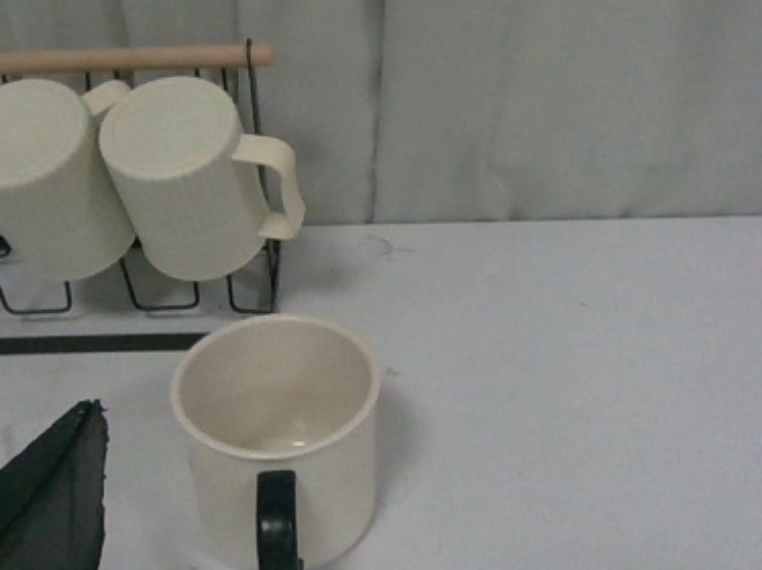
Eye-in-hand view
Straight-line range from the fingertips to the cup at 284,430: 14.1 in.
